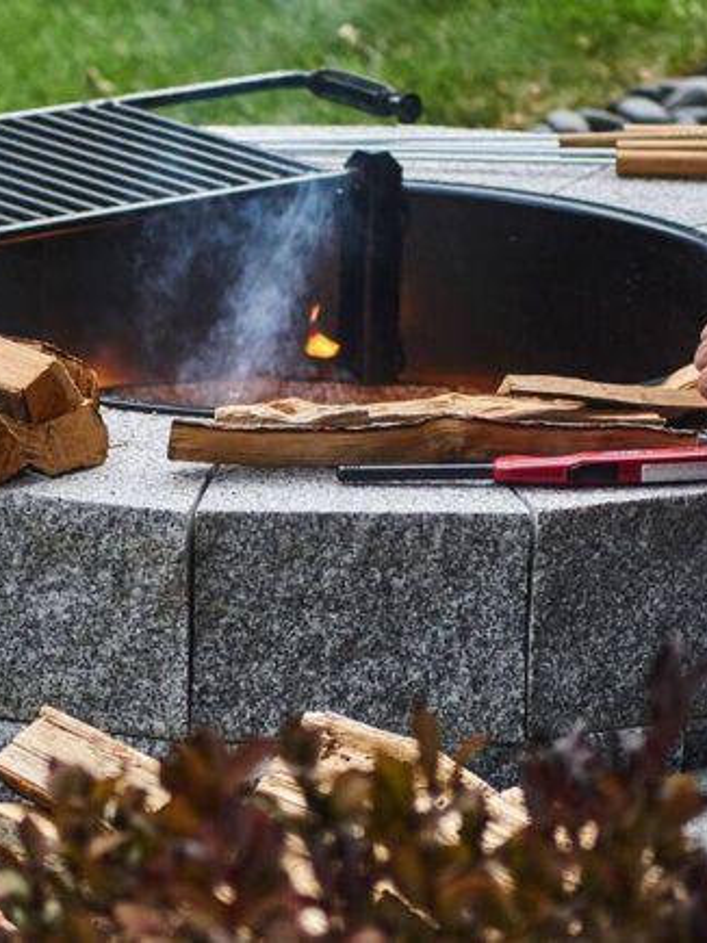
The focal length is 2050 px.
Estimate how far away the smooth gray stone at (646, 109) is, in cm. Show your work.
Edge pixels: (613, 108), (669, 113)
Physical size: about 19.2 cm
Size in the image = sqrt((669 - 613)^2 + (113 - 108)^2) = 56 px
Depth = focal length * physical size / size in the image = 2050 * 19.2 / 56 = 702.9 cm
